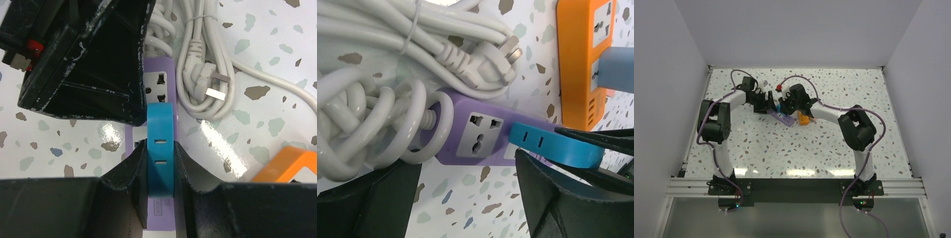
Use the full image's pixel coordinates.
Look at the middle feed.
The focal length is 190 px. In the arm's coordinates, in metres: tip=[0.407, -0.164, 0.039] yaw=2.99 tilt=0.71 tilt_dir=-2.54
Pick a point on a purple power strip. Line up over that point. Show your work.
Purple power strip: at (475, 134)
Going straight down, the gripper lands at: (468, 152)
Gap right in the picture ≈ 0.000 m
Gap up in the picture ≈ 0.020 m
Picture right, in the arm's axes = (cos(yaw), sin(yaw)) = (cos(2.99), sin(2.99)) = (-0.989, 0.151)
Picture up, in the arm's axes = (-sin(yaw), cos(yaw)) = (-0.151, -0.989)
Move = gap right × picture right + gap up × picture up = 0.000 × (-0.989, 0.151) + 0.020 × (-0.151, -0.989) = (-0.003, -0.020) m
New position = tip + move = (0.407, -0.164) + (-0.003, -0.020) = (0.404, -0.184) m
Length of the move = √((-0.003)² + (-0.020)²) = 0.02022 m
Already lined up (within 0.02 m)? 0.02022 ≥ 0.02, so no
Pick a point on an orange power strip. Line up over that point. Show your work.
Orange power strip: at (581, 64)
Going straight down, the gripper lands at: (468, 152)
Gap right in the picture ≈ 0.130 m
Gap up in the picture ≈ 0.060 m
Picture right, in the arm's axes = (cos(yaw), sin(yaw)) = (cos(2.99), sin(2.99)) = (-0.989, 0.151)
Picture up, in the arm's axes = (-sin(yaw), cos(yaw)) = (-0.151, -0.989)
Move = gap right × picture right + gap up × picture up = 0.130 × (-0.989, 0.151) + 0.060 × (-0.151, -0.989) = (-0.138, -0.040) m
New position = tip + move = (0.407, -0.164) + (-0.138, -0.040) = (0.269, -0.204) m
Length of the move = √((-0.138)² + (-0.040)²) = 0.144 m
Already lined up (within 0.02 m)? 0.144 ≥ 0.02, so no
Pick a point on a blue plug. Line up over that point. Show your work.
Blue plug: at (550, 146)
Going straight down, the gripper lands at: (468, 152)
Gap right in the picture ≈ 0.034 m
Gap up in the picture ≈ 0.018 m
Picture right, in the arm's axes = (cos(yaw), sin(yaw)) = (cos(2.99), sin(2.99)) = (-0.989, 0.151)
Picture up, in the arm's axes = (-sin(yaw), cos(yaw)) = (-0.151, -0.989)
Move = gap right × picture right + gap up × picture up = 0.034 × (-0.989, 0.151) + 0.018 × (-0.151, -0.989) = (-0.036, -0.013) m
New position = tip + move = (0.407, -0.164) + (-0.036, -0.013) = (0.371, -0.177) m
Length of the move = √((-0.036)² + (-0.013)²) = 0.038 m
Already lined up (within 0.02 m)? 0.038 ≥ 0.02, so no
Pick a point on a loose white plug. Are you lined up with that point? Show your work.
Loose white plug: at (496, 58)
Going straight down, the gripper lands at: (468, 152)
Gap right in the picture ≈ 0.014 m
Gap up in the picture ≈ 0.070 m
Picture right, in the arm's axes = (cos(yaw), sin(yaw)) = (cos(2.99), sin(2.99)) = (-0.989, 0.151)
Picture up, in the arm's axes = (-sin(yaw), cos(yaw)) = (-0.151, -0.989)
Move = gap right × picture right + gap up × picture up = 0.014 × (-0.989, 0.151) + 0.070 × (-0.151, -0.989) = (-0.024, -0.067) m
New position = tip + move = (0.407, -0.164) + (-0.024, -0.067) = (0.383, -0.231) m
Length of the move = √((-0.024)² + (-0.067)²) = 0.071 m
Lined up (within 0.02 m)? 0.071 ≥ 0.02, so no
